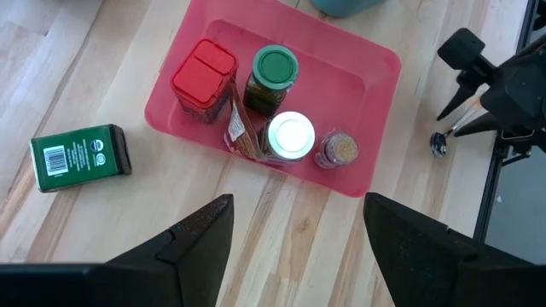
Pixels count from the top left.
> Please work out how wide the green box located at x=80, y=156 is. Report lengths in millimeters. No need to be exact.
57
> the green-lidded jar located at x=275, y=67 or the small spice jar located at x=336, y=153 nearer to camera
green-lidded jar
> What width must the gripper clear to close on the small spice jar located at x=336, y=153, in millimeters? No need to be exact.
37
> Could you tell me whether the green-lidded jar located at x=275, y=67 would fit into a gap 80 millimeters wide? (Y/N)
Y
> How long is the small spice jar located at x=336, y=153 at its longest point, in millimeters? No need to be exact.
54
